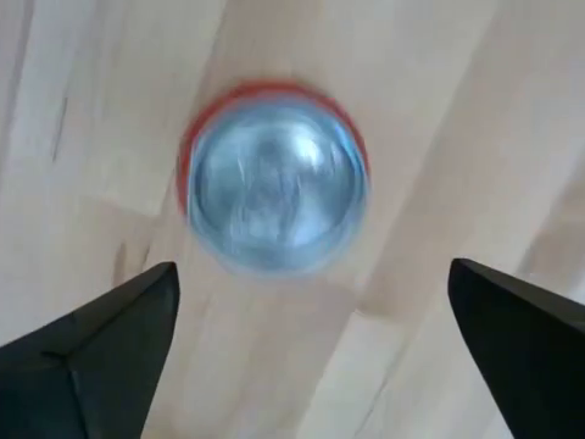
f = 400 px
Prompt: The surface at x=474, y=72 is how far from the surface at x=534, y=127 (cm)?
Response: 5.2 centimetres or so.

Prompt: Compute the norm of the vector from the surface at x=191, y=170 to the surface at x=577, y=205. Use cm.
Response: I'd say 24.7 centimetres.

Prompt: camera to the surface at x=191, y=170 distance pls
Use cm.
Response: The camera is 23.0 centimetres from the surface at x=191, y=170.

